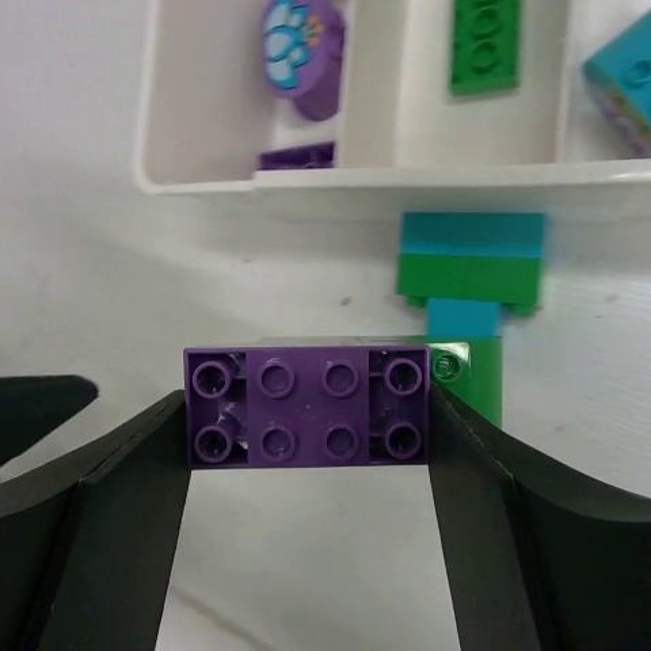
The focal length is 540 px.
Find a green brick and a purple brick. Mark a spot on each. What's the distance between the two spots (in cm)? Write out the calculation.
Green brick: at (484, 60), depth ≈ 24.8 cm
Purple brick: at (294, 406), depth ≈ 13.5 cm
Difference in the image plane ≈ 16.6 cm
Depth difference = 24.8 - 13.5 = 11.3 cm
Straight-line distance = √(difference in the image plane² + depth difference²) = √(16.6² + 11.3²) = 20.1 cm
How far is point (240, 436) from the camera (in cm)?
13.8
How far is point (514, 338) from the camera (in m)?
0.256
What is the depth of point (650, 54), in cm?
19.4
